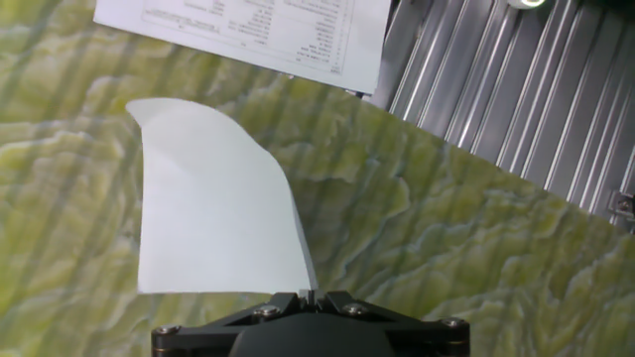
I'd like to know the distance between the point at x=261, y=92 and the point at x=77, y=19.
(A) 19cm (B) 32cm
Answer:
A
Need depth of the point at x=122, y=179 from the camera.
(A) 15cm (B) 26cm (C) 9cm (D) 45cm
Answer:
D
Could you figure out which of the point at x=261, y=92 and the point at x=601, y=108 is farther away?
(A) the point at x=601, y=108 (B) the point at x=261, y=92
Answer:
A
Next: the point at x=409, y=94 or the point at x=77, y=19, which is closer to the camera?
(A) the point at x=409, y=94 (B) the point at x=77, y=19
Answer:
B
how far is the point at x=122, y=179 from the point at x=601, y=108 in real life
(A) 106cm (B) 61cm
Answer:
B
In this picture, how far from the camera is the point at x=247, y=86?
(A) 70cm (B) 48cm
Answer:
B
